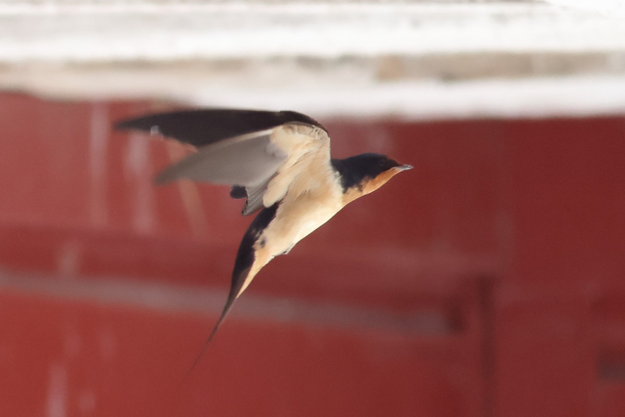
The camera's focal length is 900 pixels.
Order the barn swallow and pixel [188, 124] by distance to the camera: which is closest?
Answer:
pixel [188, 124]
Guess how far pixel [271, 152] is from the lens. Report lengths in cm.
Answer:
approx. 42.5 centimetres
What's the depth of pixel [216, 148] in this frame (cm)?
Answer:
approx. 38.2 centimetres
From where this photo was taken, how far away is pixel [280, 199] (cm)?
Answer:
approx. 45.6 centimetres
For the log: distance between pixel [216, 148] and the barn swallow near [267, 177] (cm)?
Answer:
approx. 6.1 centimetres
